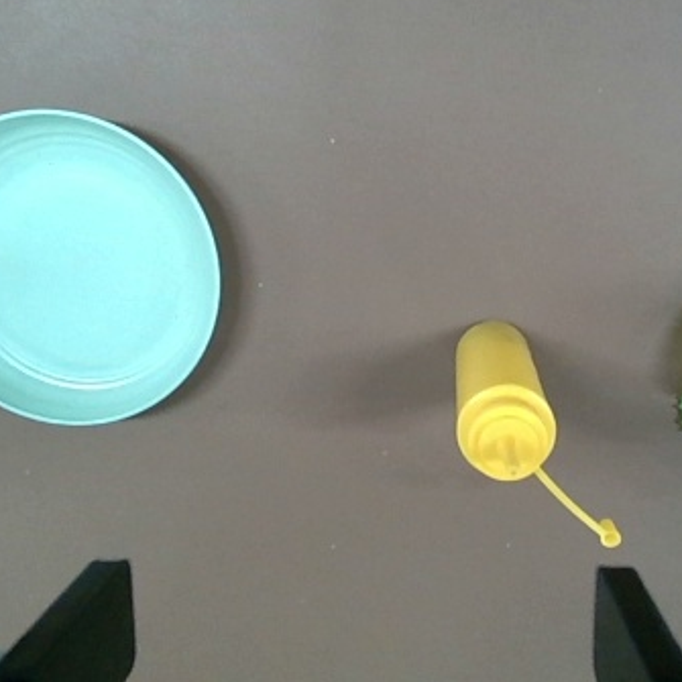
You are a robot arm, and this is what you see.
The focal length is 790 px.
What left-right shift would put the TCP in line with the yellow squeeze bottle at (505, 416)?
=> Right 5.1 cm.
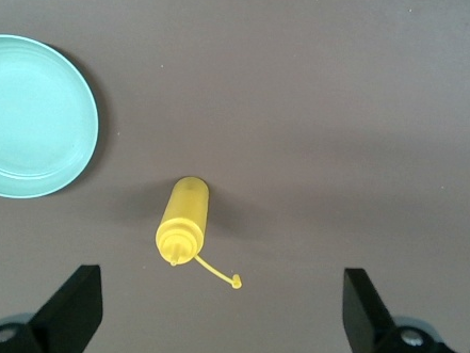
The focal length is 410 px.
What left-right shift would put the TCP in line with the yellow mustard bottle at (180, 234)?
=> Left 5.8 cm.
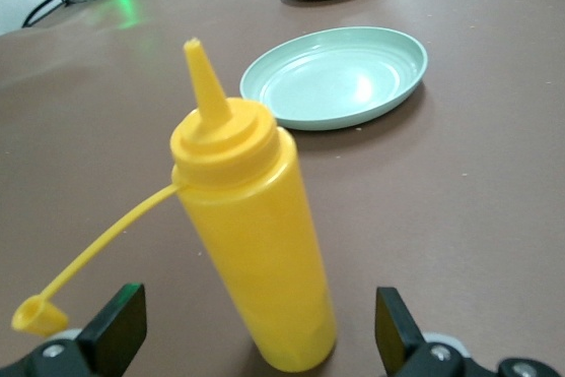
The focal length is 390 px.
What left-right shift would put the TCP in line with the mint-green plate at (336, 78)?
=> Right 6.4 cm.
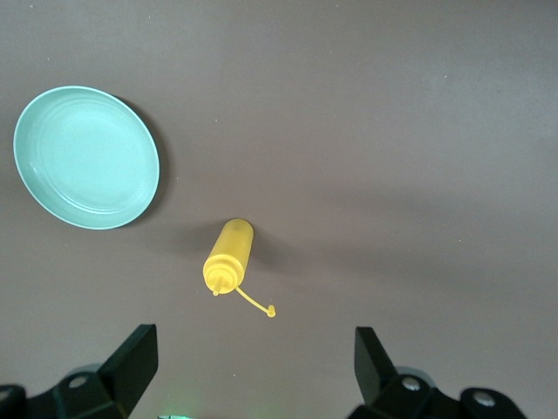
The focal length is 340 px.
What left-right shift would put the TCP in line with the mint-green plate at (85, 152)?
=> Left 26.5 cm.
